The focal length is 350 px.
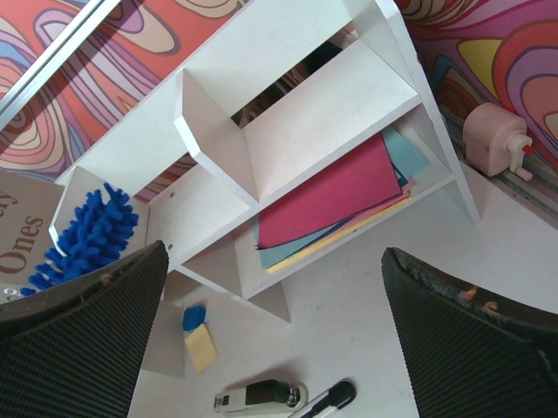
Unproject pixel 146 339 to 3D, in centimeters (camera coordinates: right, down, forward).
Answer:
(-4.9, 4.7, 12.8)

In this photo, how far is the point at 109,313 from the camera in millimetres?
100

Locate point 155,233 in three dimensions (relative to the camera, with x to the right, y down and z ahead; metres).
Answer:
(-0.162, 0.028, 0.455)

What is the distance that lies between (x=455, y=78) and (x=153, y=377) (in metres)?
0.76

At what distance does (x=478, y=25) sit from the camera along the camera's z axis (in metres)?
0.39

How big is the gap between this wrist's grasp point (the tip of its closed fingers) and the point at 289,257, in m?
0.31

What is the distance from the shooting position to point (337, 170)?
0.48 m

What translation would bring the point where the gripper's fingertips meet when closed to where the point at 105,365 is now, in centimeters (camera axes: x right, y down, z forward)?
(-4.8, 2.7, -5.1)

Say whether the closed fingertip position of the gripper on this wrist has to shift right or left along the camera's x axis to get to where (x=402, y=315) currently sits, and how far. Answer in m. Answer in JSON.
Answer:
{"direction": "right", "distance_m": 0.048}

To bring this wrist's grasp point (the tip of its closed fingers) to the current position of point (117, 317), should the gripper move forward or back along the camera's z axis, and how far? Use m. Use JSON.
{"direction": "back", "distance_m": 0.045}

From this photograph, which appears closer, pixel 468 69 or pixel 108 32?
pixel 468 69

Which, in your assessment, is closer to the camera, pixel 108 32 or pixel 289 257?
pixel 289 257

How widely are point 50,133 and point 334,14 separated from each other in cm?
61.6

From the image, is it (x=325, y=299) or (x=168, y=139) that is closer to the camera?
(x=168, y=139)

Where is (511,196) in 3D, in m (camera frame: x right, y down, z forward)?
(0.316, -0.022, 0.464)

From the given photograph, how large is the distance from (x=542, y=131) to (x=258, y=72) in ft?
1.19

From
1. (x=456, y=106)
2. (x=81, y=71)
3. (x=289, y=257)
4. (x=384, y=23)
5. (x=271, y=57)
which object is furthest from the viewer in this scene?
(x=81, y=71)

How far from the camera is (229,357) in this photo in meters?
0.60

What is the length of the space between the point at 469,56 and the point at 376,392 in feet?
1.48

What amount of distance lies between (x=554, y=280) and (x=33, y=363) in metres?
0.48

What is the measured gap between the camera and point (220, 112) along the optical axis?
1.336 feet

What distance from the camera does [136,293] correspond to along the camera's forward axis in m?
0.12

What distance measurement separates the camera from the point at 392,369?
0.43m

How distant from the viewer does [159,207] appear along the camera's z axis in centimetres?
48.6

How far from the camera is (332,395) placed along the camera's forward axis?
1.472 feet

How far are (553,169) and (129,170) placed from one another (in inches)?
22.88

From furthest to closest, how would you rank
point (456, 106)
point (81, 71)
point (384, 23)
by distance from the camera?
point (81, 71) → point (456, 106) → point (384, 23)
